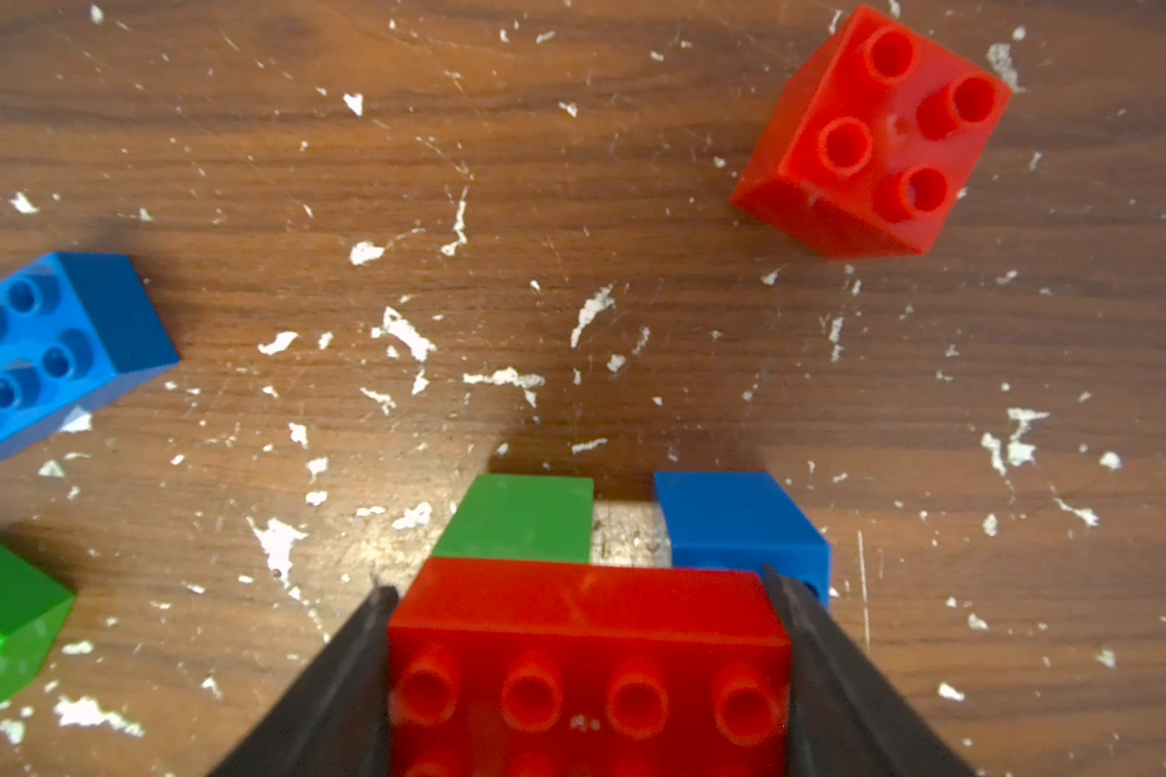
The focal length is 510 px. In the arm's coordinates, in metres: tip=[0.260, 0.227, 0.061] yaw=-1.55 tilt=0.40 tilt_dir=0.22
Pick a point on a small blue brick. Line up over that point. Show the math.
Small blue brick: pixel (735, 519)
Going straight down, the gripper lands at: (571, 617)
Offset right in the image ≈ 0.034 m
Offset up in the image ≈ 0.010 m
Image right, in the arm's axes = (cos(yaw), sin(yaw)) = (cos(-1.55), sin(-1.55)) = (0.021, -1.000)
Image up, in the arm's axes = (-sin(yaw), cos(yaw)) = (1.000, 0.021)
Move = offset right * image right + offset up * image up = 0.034 * (0.021, -1.000) + 0.010 * (1.000, 0.021) = (0.011, -0.034) m
Target = tip + move = (0.260, 0.227) + (0.011, -0.034) = (0.271, 0.193) m
Length of the move = sqrt(0.011^2 + (-0.034)^2) = 0.036 m
Already lined up (within 0.02 m)? 0.036 >= 0.02, so no
